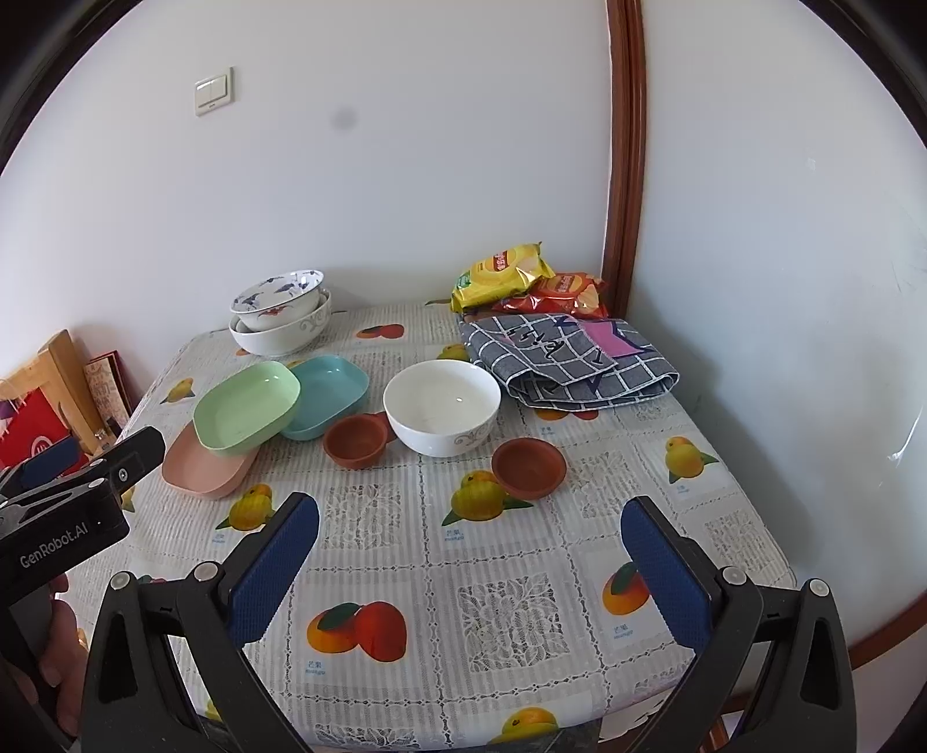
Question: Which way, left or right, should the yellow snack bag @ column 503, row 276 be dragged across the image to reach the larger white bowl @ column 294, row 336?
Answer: left

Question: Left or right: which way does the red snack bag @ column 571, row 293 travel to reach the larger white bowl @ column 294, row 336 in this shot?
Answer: left

